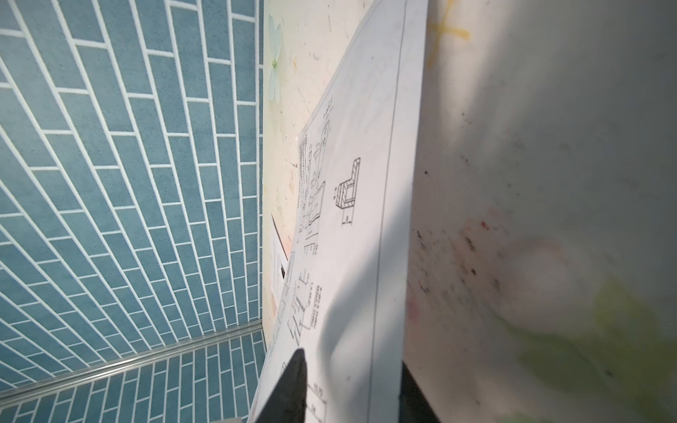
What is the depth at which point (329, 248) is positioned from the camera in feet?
0.410

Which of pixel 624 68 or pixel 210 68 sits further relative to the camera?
pixel 210 68

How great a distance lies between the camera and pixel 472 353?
9.8 centimetres

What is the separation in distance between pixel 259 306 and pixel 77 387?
581mm

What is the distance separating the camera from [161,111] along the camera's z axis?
43.6cm

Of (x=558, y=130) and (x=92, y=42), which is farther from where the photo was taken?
(x=92, y=42)

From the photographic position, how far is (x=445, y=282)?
0.107 meters

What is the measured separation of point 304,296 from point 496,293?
9.4cm

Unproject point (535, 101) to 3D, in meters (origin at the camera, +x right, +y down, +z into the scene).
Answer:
(0.057, -0.030, 0.072)

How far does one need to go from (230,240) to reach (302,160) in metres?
0.533

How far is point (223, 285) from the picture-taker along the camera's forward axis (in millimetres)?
793

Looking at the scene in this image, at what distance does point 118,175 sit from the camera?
0.473 metres

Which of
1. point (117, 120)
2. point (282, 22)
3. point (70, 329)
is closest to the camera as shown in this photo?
point (282, 22)

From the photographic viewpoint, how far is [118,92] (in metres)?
0.398

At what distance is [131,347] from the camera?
0.802 metres

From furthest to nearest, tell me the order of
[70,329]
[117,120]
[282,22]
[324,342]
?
[70,329]
[117,120]
[282,22]
[324,342]

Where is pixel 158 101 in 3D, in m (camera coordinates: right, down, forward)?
(-0.308, -0.174, 0.426)

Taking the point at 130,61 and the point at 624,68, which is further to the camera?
the point at 130,61

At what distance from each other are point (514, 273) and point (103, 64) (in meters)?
0.546

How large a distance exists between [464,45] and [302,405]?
13.2 centimetres

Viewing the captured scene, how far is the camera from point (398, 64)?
0.107 meters

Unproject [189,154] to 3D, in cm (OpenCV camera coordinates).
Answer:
(-30.2, -10.7, 50.0)

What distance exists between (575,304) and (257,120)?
0.538 m
